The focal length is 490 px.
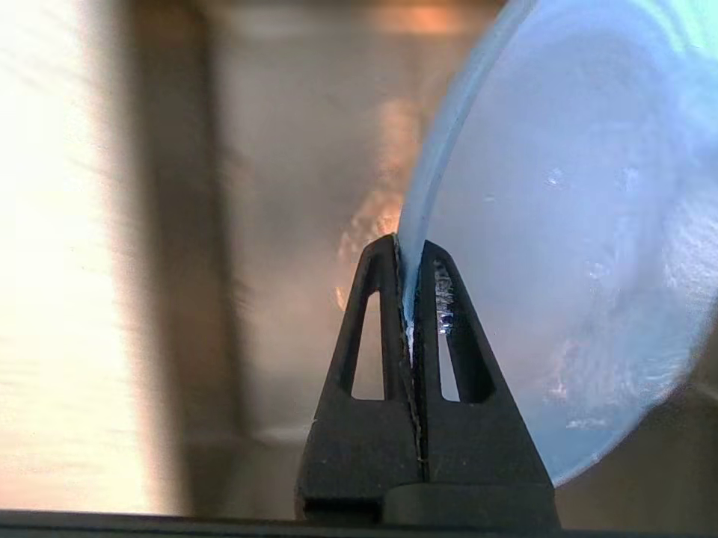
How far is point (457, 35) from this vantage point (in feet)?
1.348

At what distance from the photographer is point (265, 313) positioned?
1.418 feet

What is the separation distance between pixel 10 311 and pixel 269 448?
0.279 meters

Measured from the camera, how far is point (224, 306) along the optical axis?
41.6cm

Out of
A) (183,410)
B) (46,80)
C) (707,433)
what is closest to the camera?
(46,80)

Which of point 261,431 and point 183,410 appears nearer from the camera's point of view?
point 183,410

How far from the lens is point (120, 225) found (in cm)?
21.0

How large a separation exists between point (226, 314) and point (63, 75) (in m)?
0.250

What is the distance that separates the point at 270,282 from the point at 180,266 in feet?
0.440

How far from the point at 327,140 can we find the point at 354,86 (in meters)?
0.050

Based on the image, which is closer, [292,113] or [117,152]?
[117,152]

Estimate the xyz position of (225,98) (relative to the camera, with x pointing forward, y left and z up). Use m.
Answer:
(0.395, 0.109, 0.139)

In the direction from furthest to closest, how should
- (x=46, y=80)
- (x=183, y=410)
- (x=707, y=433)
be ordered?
(x=707, y=433), (x=183, y=410), (x=46, y=80)

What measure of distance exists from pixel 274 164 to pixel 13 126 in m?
0.234

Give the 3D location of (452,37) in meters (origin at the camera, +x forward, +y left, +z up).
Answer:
(0.410, -0.078, 0.195)

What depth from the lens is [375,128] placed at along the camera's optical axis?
423 mm

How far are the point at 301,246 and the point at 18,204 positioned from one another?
0.817ft

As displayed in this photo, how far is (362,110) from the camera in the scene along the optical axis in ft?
1.371

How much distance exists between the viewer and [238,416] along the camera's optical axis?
0.433m

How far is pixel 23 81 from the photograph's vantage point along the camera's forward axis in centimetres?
19.0

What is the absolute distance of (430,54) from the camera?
1.359 feet

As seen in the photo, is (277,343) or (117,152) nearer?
(117,152)

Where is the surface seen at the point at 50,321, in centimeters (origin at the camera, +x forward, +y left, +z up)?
(20.7, 13.4, -2.3)
